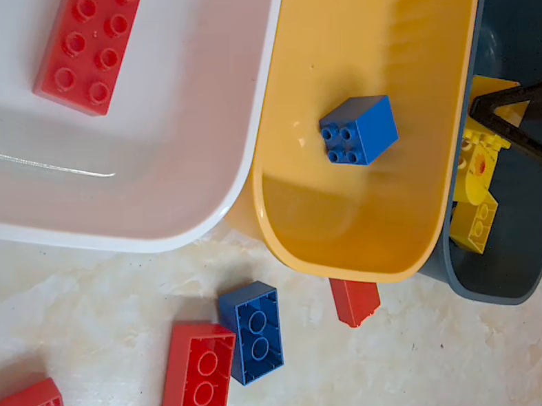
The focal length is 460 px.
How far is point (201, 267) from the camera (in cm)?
28.2
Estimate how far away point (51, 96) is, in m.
0.212
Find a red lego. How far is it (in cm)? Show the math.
Location: (100, 4)
Edges: (55, 23), (126, 45)
Size in the image = √((126 - 55)² + (45 - 23)²) = 74 px
True size ≈ 3.3 cm
Distance = focal length · true size / size in the image = 460 · 3.3 / 74 = 20.5 cm
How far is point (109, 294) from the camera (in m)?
0.250
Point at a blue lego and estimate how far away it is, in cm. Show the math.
Location: (357, 128)
Edges: (323, 140), (394, 122)
Size in the image = √((394 - 323)² + (140 - 122)²) = 73 px
True size ≈ 5.0 cm
Distance = focal length · true size / size in the image = 460 · 5.0 / 73 = 31.5 cm
